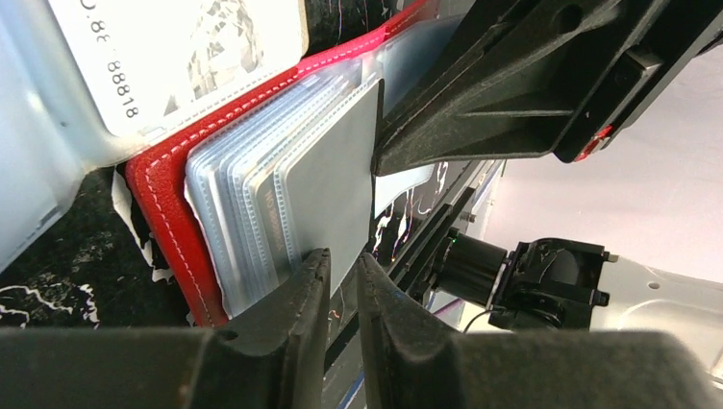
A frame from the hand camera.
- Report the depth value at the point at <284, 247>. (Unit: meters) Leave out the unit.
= 0.127
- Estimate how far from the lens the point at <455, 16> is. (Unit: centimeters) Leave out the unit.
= 17.0
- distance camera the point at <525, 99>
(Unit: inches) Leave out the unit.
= 6.5
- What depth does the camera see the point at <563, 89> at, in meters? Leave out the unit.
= 0.165
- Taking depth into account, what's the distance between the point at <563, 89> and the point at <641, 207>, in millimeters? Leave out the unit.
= 524
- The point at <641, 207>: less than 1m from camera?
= Yes.
